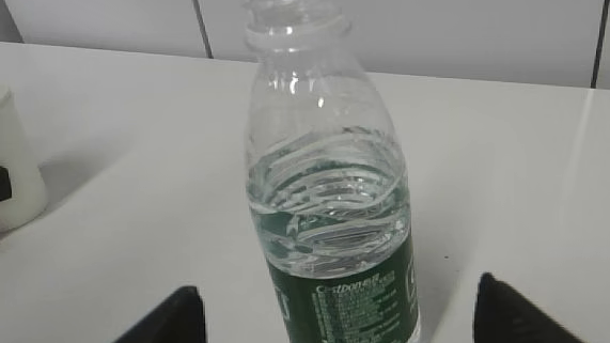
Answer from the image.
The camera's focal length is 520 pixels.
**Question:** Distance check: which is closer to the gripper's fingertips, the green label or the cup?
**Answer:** The green label.

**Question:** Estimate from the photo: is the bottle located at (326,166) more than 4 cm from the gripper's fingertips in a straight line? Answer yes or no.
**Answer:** Yes.

